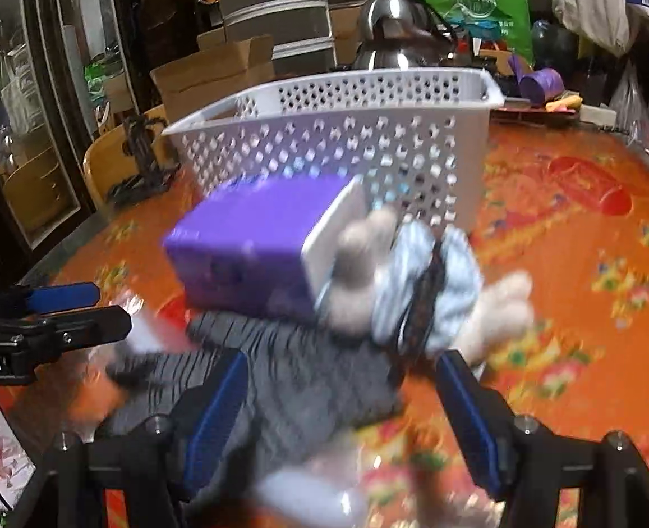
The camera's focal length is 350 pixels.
Operator: Which object has the greater depth, the surface at (315,89) or the surface at (210,297)?
Robot: The surface at (315,89).
Operator: how far away is the surface at (210,297) from the surface at (57,246)
Answer in centimeters.
Robot: 43.5 cm.
Operator: The surface at (345,423) or the surface at (257,376): which one is farther away from the camera?
Robot: The surface at (257,376).
Operator: Is it the surface at (57,246) or the surface at (483,87) that's closer to the camera?
Robot: The surface at (483,87).
Operator: Estimate depth: the surface at (184,227). Answer in centimeters.
Robot: 23.4 cm.
